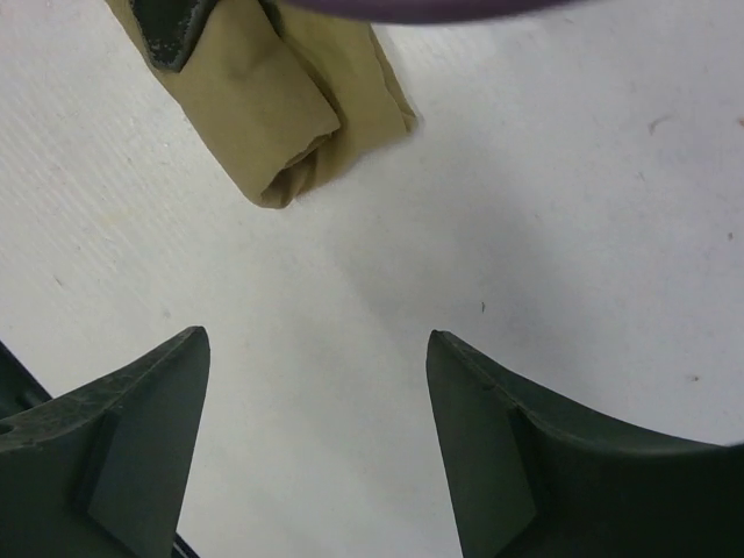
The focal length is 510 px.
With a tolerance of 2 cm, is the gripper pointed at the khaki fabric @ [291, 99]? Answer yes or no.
no
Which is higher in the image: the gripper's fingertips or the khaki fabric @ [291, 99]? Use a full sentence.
The khaki fabric @ [291, 99] is higher in the image.
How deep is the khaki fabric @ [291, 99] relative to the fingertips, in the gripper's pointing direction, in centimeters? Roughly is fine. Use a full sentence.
To be level with the khaki fabric @ [291, 99], the gripper must still advance 8 cm.
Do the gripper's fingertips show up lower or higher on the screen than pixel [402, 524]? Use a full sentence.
In the picture, the gripper's fingertips appear higher than pixel [402, 524].
